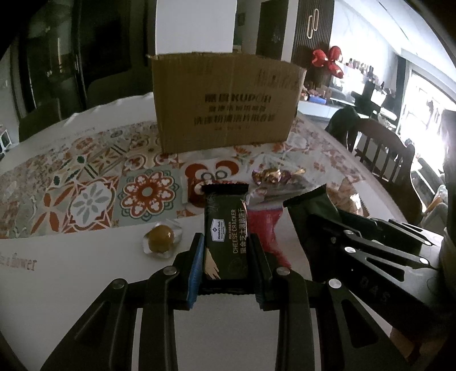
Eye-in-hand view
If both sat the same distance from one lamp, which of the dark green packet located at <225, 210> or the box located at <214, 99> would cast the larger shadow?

the box

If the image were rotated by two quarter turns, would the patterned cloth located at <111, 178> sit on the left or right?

right

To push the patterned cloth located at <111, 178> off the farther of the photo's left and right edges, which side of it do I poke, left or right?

left

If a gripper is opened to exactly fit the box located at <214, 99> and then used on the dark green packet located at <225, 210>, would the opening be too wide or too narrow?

too wide

